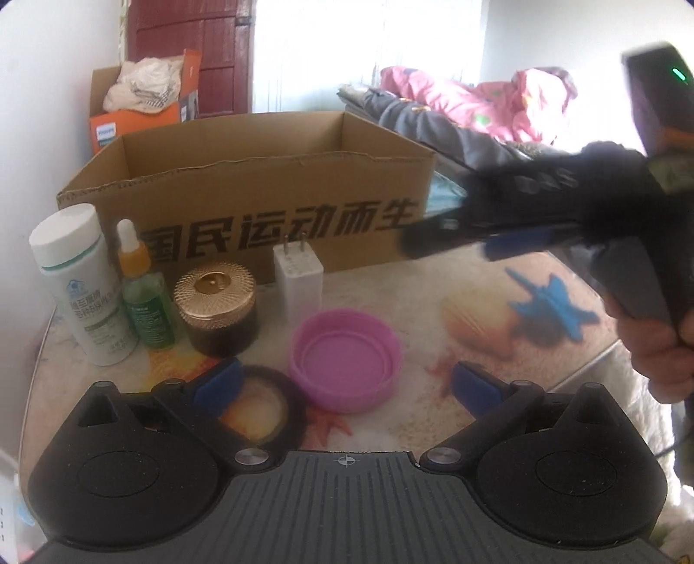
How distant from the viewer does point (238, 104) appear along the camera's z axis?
168.3 cm

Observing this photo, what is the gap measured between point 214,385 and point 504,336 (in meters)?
0.224

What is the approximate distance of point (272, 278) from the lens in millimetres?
266

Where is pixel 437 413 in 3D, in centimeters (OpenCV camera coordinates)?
(5.6, 7.9, 18.6)

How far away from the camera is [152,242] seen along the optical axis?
0.200 meters

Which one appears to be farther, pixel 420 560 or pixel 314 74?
pixel 314 74

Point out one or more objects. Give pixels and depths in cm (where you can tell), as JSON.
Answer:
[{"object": "desk", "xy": [433, 303], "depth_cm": 26.7}, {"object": "cardboard box", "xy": [260, 186], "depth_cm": 20.9}, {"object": "lid", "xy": [344, 357]}]

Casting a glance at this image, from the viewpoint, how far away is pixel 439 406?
0.623 feet

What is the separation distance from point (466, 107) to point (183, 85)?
102.8 cm

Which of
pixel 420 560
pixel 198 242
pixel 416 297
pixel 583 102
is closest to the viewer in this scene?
pixel 420 560

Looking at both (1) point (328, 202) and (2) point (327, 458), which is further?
(1) point (328, 202)

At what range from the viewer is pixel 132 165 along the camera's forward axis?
32.0cm

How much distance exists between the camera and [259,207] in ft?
0.719

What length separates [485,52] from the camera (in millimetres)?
1938

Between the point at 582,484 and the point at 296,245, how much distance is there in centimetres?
22.0

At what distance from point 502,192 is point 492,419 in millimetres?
81

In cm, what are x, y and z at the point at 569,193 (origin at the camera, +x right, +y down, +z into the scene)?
(7.8, -3.3, 9.2)

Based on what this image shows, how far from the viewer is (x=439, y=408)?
189 millimetres
